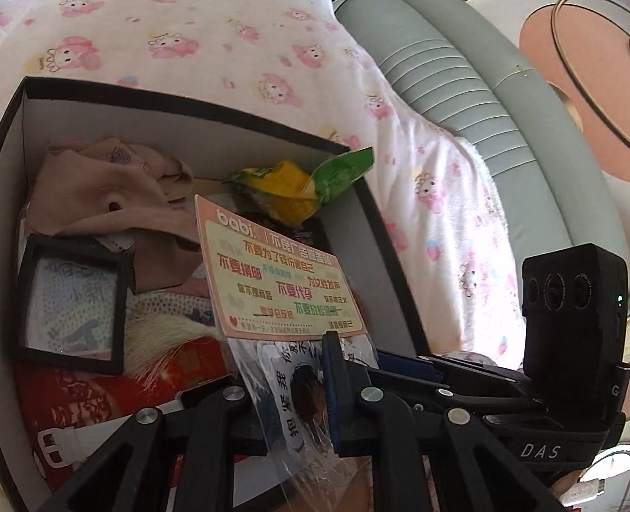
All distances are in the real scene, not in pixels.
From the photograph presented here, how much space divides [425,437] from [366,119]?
20.20 inches

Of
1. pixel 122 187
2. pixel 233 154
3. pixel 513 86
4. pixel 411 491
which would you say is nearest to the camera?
pixel 411 491

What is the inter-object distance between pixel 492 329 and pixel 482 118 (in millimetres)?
585

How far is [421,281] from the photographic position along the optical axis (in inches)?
15.60

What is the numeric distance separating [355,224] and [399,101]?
1.708 ft

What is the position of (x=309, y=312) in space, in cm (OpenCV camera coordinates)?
(-0.2, 2.5, 12.3)

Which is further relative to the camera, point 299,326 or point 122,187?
point 122,187

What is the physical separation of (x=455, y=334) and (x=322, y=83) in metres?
0.481

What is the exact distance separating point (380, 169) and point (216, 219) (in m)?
0.398

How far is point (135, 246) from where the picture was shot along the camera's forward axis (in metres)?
0.145

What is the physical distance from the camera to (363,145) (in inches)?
17.73

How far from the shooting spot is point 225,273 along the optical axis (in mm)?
94

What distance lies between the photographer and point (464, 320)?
40.1 centimetres

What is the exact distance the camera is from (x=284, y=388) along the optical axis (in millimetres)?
89

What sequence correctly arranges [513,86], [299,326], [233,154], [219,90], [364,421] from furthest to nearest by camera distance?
[513,86] → [219,90] → [233,154] → [299,326] → [364,421]

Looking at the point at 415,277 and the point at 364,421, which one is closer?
the point at 364,421

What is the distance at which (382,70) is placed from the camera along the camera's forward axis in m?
0.797

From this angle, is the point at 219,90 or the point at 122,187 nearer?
the point at 122,187

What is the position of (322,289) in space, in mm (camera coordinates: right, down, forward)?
(4, 17, 142)

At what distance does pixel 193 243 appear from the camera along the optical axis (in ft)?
0.528

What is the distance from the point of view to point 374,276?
267mm

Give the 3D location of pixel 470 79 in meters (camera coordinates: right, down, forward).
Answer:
(0.483, -0.542, 0.656)

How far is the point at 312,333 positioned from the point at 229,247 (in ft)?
0.165
